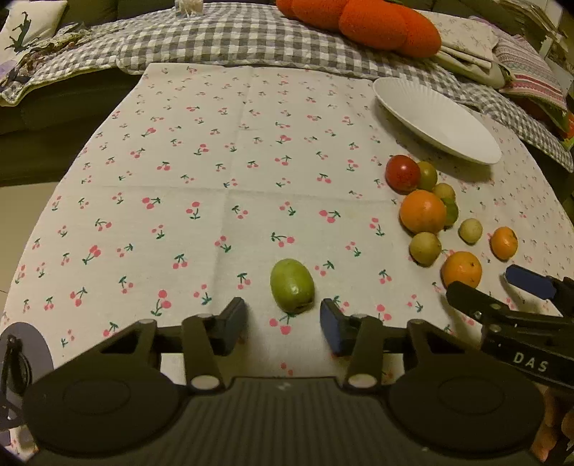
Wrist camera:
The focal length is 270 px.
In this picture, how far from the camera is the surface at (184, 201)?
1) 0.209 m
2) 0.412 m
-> 1
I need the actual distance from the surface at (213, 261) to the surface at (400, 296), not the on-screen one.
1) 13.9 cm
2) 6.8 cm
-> 1
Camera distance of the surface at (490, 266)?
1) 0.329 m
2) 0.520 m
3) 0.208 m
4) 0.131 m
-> 3
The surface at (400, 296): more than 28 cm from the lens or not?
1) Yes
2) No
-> 2
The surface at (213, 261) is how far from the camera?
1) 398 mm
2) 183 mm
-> 2
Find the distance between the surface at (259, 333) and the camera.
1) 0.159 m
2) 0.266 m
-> 1
